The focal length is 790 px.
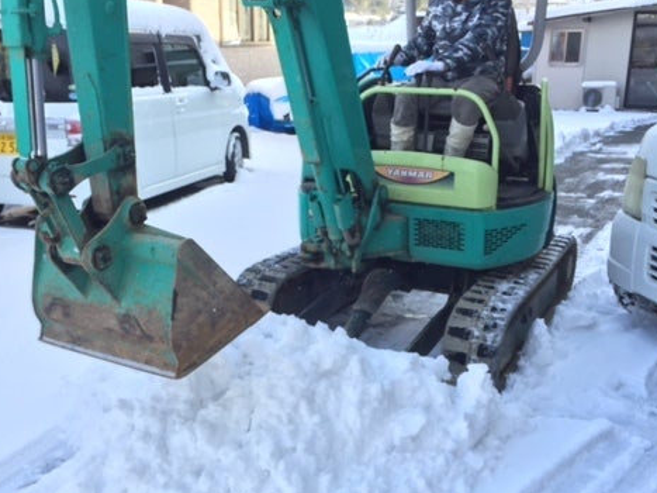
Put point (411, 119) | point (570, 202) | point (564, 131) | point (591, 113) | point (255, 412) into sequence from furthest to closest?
point (591, 113), point (564, 131), point (570, 202), point (411, 119), point (255, 412)

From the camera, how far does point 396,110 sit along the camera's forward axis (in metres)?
4.78

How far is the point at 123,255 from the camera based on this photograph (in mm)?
2887

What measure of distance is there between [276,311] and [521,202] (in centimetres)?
157

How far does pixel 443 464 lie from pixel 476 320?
1051 mm

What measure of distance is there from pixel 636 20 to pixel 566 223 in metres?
14.5

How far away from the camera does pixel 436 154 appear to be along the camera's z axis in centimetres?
482

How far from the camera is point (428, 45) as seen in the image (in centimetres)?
510

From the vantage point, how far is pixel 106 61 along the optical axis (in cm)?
283

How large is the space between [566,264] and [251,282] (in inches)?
90.0

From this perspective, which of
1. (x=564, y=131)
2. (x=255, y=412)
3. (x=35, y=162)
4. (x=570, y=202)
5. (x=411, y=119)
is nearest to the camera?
(x=35, y=162)

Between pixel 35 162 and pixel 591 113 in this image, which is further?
pixel 591 113

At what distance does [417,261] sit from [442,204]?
1.25 ft

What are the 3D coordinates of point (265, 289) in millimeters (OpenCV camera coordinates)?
(-371, 251, 4597)

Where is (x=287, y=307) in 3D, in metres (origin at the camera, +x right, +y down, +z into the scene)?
(-0.25, 0.37, 4.80)

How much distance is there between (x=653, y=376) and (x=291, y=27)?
273cm

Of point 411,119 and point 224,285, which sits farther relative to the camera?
point 411,119

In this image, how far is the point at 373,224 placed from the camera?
4421 mm

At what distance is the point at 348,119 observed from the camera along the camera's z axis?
13.6 ft

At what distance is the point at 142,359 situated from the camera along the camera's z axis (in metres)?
2.85

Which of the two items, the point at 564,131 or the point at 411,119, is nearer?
the point at 411,119

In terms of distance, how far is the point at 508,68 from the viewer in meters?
5.15

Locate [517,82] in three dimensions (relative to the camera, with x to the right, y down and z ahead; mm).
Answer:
(1234, -1074, 5265)
